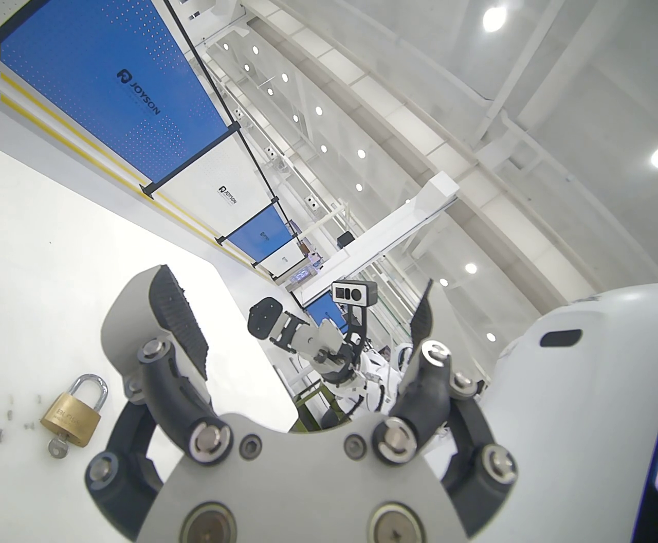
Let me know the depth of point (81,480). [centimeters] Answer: Close to 19.5 centimeters.
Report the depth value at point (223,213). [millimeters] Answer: 3292 millimeters from the camera.
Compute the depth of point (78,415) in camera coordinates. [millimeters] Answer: Close to 220 millimeters.
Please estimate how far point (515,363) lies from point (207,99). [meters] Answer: ~2.579 meters
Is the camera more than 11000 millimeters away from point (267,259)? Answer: No.
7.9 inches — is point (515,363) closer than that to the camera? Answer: No.
